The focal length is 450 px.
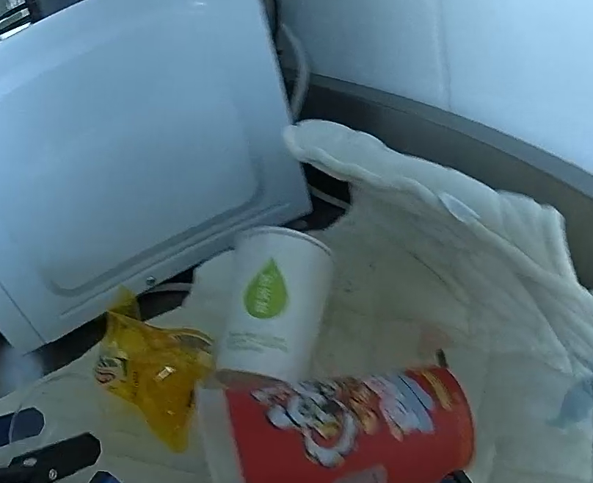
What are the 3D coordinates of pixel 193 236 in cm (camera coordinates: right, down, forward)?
(-8.4, -0.6, 36.7)

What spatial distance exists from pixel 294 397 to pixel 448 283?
0.165 meters

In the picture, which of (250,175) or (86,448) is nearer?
(86,448)

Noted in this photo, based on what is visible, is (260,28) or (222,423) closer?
(222,423)

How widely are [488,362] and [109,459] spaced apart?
0.248 meters

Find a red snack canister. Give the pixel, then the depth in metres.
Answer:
(344, 452), 0.158 metres

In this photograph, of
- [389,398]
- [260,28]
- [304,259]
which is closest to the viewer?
[389,398]

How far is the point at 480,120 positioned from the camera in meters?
0.281

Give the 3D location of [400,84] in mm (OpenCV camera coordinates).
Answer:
(80, -127, 337)

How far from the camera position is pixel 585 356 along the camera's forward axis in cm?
20.8

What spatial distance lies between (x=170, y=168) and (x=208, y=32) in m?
0.107

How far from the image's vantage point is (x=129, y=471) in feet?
0.766

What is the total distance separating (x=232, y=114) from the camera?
1.098 ft

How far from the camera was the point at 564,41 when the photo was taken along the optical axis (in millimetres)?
194

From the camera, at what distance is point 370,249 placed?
33.7 centimetres

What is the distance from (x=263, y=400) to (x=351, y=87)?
29.2cm

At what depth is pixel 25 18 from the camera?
1.097 ft

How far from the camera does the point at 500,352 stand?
25.8 centimetres
